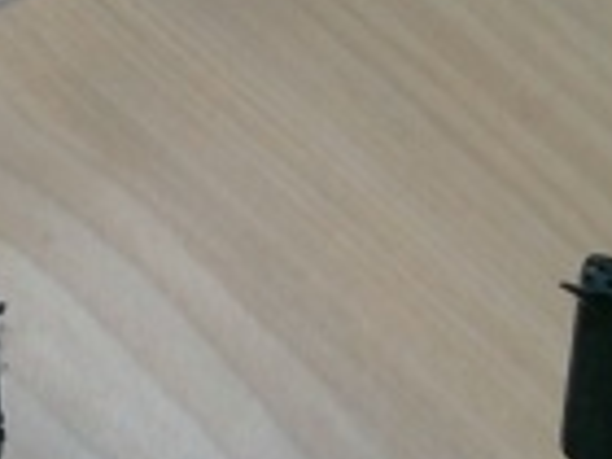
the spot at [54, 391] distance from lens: 6.2 in
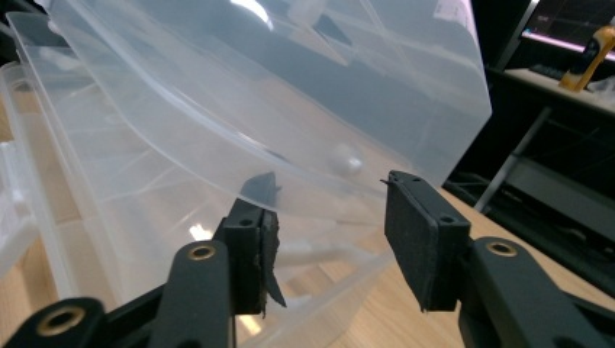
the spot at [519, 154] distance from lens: 55.4 in
